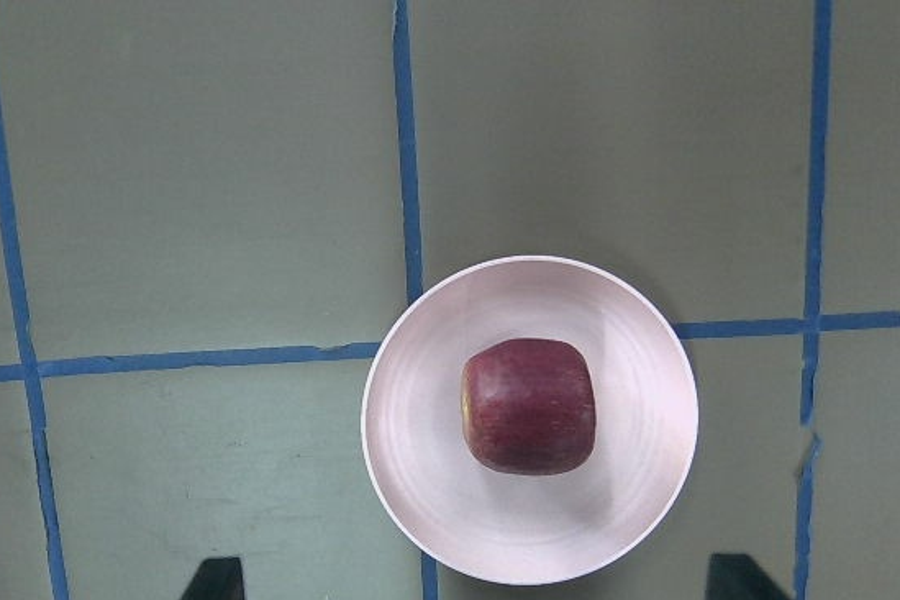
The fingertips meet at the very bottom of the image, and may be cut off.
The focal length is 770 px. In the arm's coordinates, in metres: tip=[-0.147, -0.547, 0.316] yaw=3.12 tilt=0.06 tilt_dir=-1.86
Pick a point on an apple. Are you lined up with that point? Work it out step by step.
Apple: at (527, 397)
Going straight down, the gripper lands at: (441, 379)
Offset right in the picture ~ 0.043 m
Offset up in the picture ~ 0.000 m
Picture right, in the arm's axes = (cos(yaw), sin(yaw)) = (cos(3.12), sin(3.12)) = (-1.000, 0.022)
Picture up, in the arm's axes = (-sin(yaw), cos(yaw)) = (-0.022, -1.000)
Move = offset right * picture right + offset up * picture up = 0.043 * (-1.000, 0.022) + 0.000 * (-0.022, -1.000) = (-0.043, 0.001) m
Target = tip + move = (-0.147, -0.547) + (-0.043, 0.001) = (-0.190, -0.546) m
Length of the move = sqrt((-0.043)**2 + 0.001**2) = 0.043 m
Lined up (within 0.02 m)? 0.043 >= 0.02, so no
